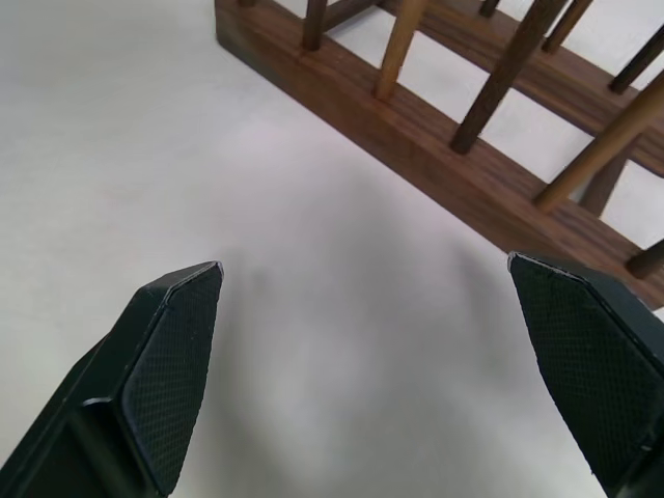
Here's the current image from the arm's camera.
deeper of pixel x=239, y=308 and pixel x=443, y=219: pixel x=443, y=219
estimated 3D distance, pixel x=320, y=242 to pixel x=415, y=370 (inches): 2
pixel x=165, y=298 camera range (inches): 3
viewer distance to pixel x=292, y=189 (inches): 6
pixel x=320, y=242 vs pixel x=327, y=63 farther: pixel x=327, y=63
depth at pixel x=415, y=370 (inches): 5
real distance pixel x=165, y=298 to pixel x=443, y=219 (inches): 4
